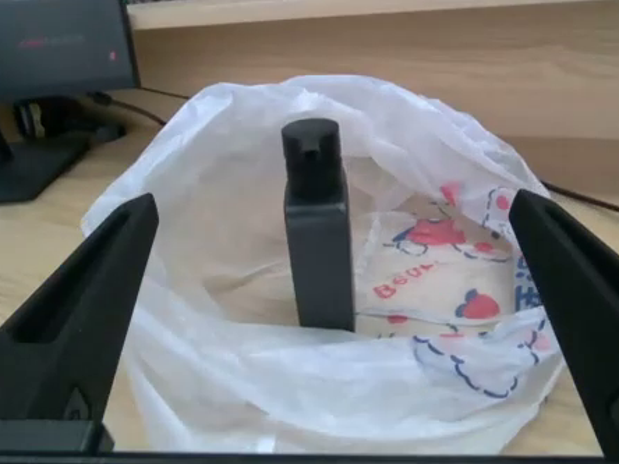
Depth of the spot at 353,121 from the viewer in cm? Digits only. 37.4
What's the depth to the spot at 343,25 in cm? Digits only. 53.1
the depth at the spot at 559,107 in cm? Digits only. 51.0
Of the two, the spot at 441,85 and the spot at 268,158, which one is farther back? spot at 441,85
the depth at the spot at 315,280 in cm? Digits only. 26.4
From the camera, how far is the spot at 609,353 in cm? Digits only. 8.1
